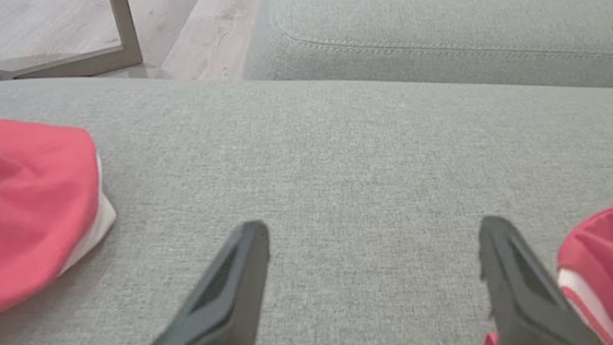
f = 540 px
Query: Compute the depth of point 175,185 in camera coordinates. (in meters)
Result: 0.282 meters
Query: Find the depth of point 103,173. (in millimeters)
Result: 295 millimeters
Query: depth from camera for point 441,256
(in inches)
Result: 9.1 inches
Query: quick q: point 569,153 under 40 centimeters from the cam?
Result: yes
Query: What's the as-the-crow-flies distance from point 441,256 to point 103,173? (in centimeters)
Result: 18.2 centimeters
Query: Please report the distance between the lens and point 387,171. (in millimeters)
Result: 284 millimeters
